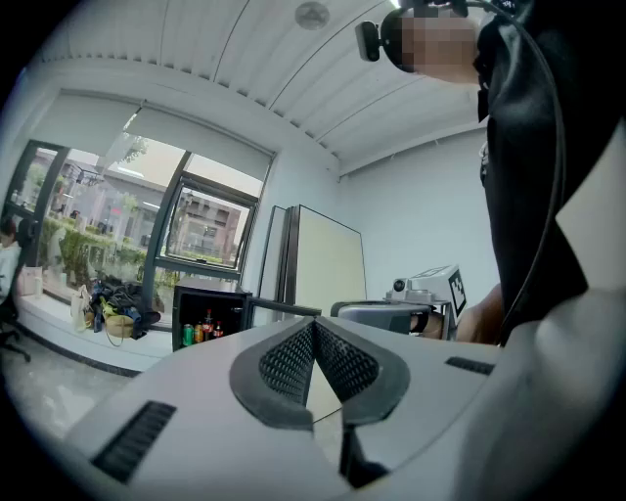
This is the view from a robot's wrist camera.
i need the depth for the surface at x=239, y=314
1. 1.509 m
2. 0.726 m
2. 0.726 m

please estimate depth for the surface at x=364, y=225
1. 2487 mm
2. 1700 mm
2. 1700 mm

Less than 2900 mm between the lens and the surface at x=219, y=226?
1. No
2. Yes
2. Yes

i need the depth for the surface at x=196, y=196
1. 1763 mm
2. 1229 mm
2. 1229 mm

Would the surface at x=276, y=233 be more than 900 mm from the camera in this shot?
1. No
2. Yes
2. Yes

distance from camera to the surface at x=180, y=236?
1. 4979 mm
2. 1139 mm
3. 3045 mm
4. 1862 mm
2. 1139 mm

